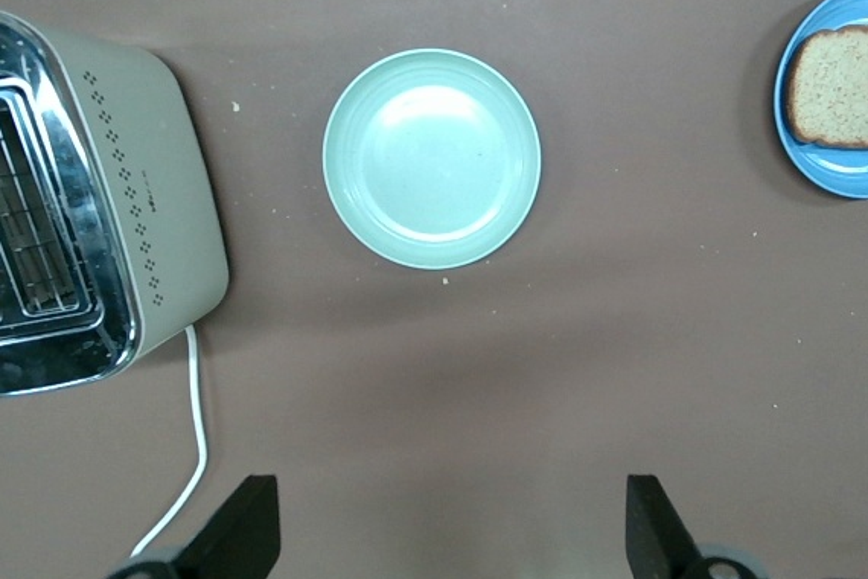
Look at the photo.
<question>distance from fingertips to the toaster at (113, 253)? [centimetres] Digits only.</question>
<answer>34.1</answer>
